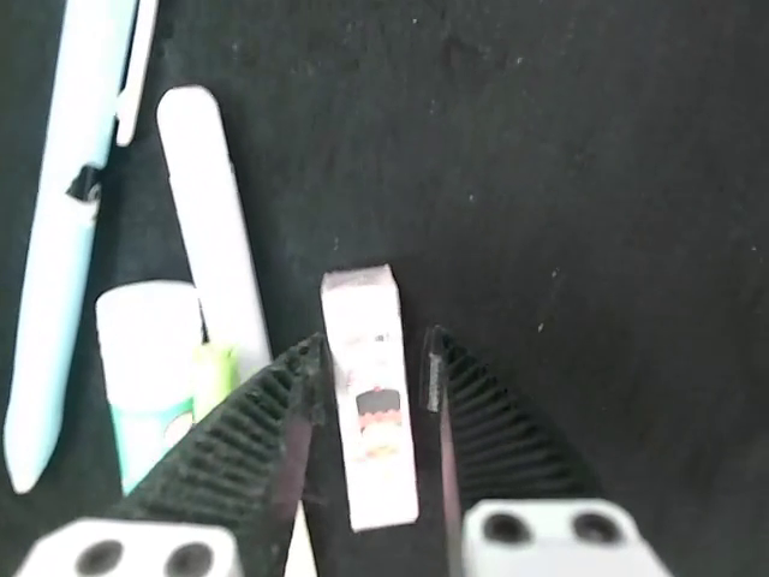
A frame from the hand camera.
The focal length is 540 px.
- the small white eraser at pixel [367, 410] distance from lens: 12.3 centimetres
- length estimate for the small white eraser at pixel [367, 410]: 6.3 centimetres
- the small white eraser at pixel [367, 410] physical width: 1.6 centimetres
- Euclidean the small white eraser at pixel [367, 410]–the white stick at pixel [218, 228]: 5.2 centimetres
